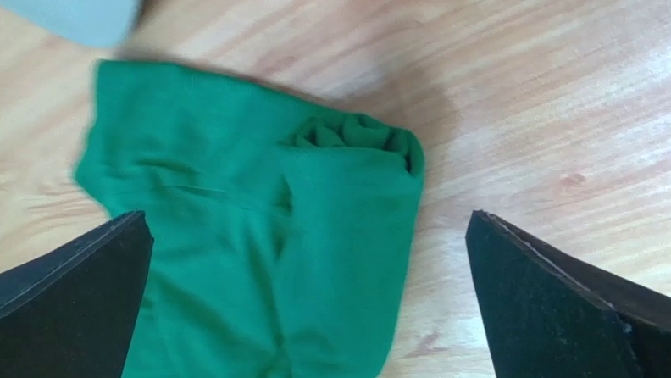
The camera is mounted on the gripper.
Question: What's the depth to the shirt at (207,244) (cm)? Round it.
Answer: The depth is 30 cm.

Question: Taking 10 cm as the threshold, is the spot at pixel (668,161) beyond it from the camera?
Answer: Yep

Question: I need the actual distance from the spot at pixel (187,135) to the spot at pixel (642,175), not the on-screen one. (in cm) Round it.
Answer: 21 cm or so.

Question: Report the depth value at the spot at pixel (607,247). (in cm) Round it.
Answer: Roughly 24 cm.

